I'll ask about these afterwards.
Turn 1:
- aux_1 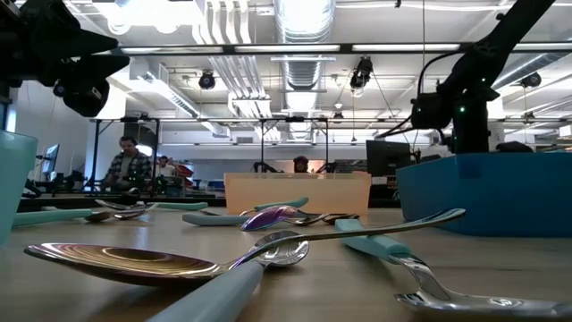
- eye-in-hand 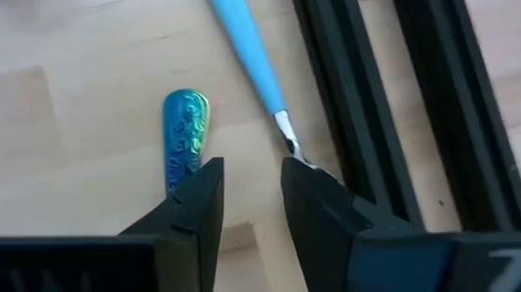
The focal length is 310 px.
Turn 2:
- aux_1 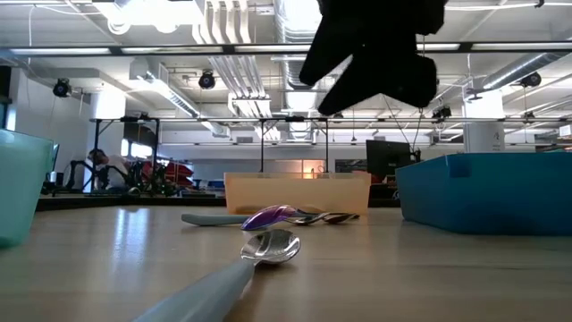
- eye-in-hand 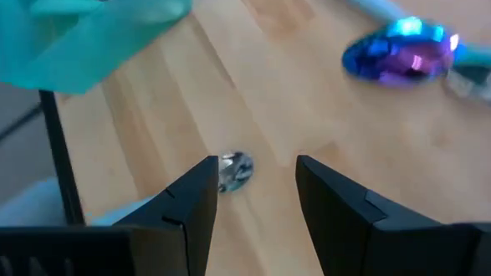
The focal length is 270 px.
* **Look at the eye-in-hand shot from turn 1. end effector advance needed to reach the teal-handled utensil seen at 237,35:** 5.4 cm
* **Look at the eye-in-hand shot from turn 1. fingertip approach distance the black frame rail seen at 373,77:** 4.5 cm
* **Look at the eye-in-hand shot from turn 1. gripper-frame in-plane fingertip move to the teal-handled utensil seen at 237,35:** Left: 0.8 cm, then up: 4.4 cm
